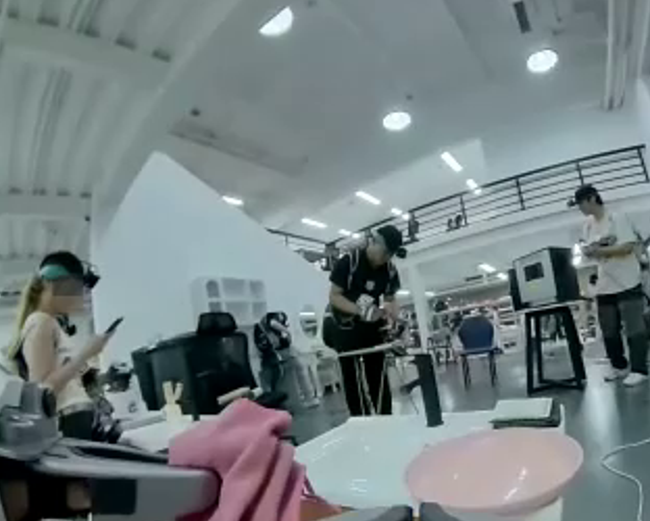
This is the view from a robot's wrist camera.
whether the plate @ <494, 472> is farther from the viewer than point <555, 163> No
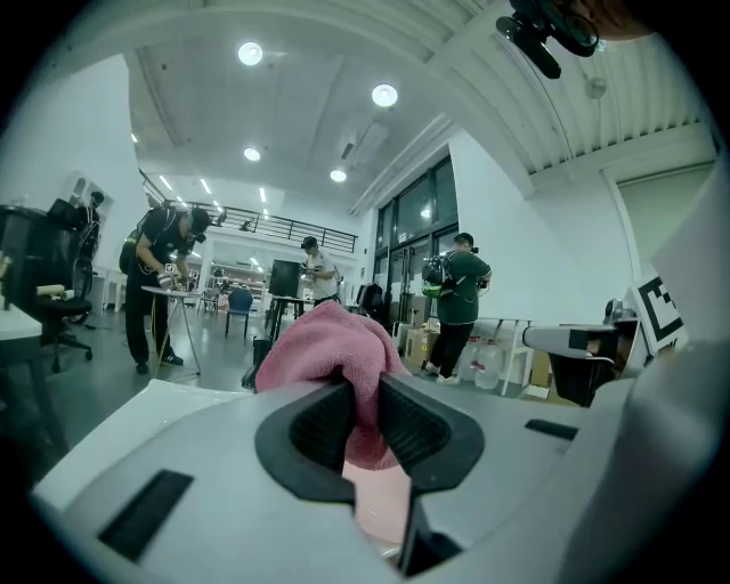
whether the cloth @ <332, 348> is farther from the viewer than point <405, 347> No
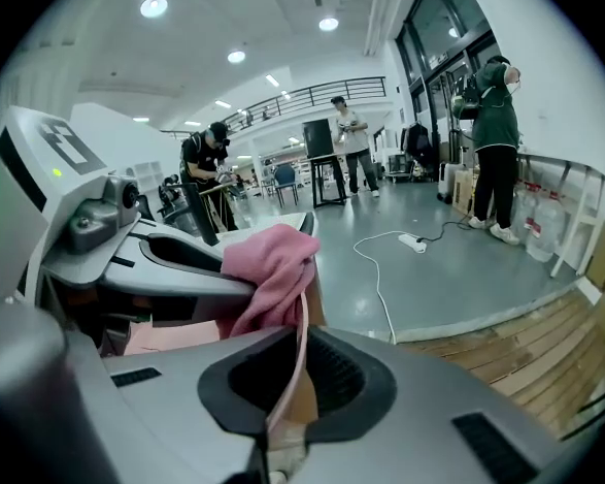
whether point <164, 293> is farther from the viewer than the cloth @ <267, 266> No
